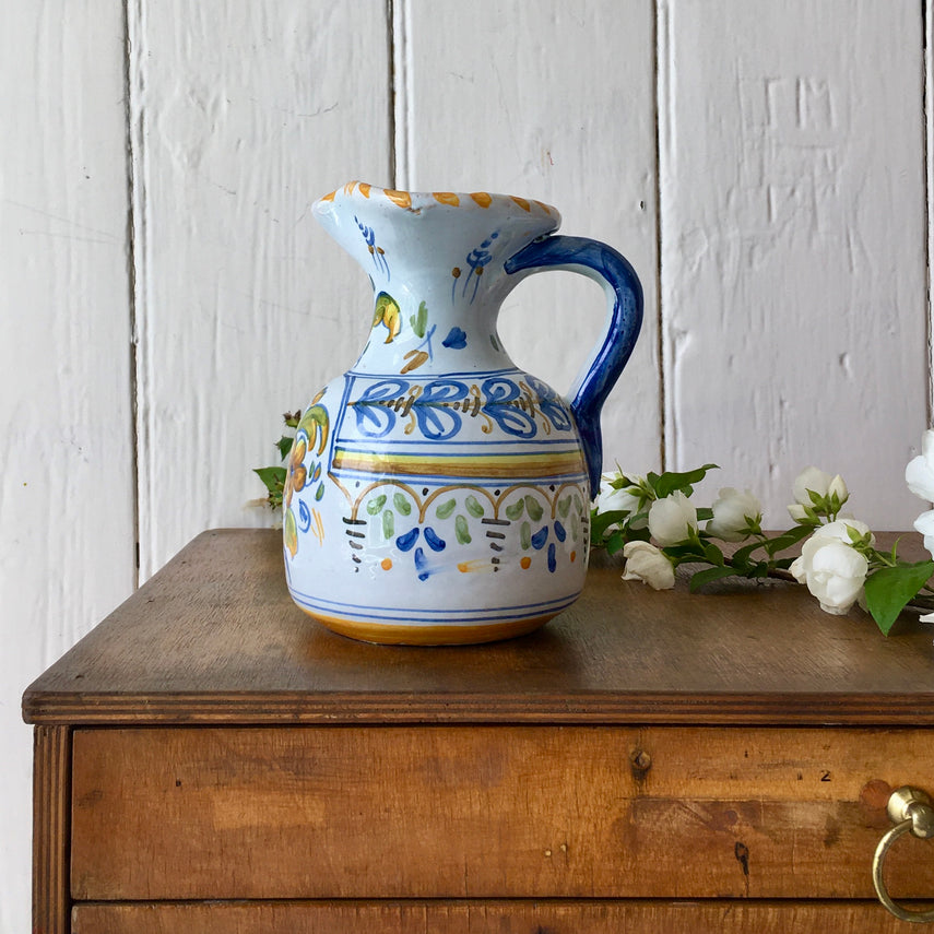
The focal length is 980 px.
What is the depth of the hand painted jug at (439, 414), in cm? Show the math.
Edges: (462, 193), (462, 643)
Real span ≈ 21.7 cm
Apparent span = 643 − 193 = 450 px
Depth = focal length × real span / apparent span = 980 × 21.7 / 450 = 47.3 cm
